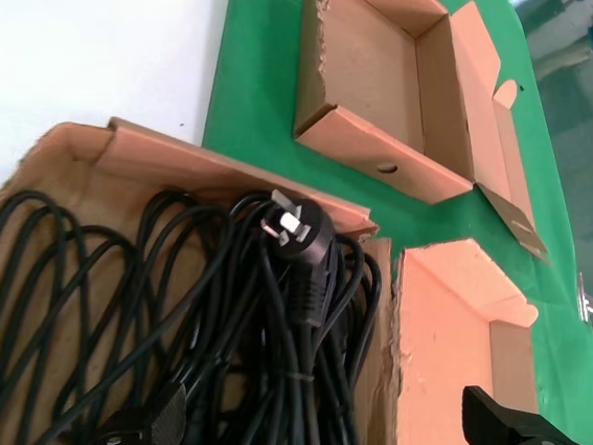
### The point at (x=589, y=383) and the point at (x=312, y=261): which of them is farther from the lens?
the point at (x=589, y=383)

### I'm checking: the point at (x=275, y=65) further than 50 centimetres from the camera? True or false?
false

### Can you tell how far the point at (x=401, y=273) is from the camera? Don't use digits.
thirty-one centimetres

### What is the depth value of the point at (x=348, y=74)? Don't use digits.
forty-two centimetres

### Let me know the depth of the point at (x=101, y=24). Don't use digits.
twenty-nine centimetres

